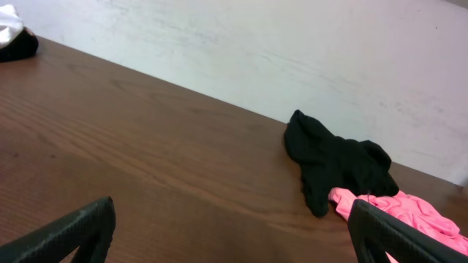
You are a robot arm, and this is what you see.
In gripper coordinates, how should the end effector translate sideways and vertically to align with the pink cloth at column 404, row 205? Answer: 29.5 cm to the right; 21.5 cm down
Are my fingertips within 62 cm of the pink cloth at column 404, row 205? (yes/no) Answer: yes
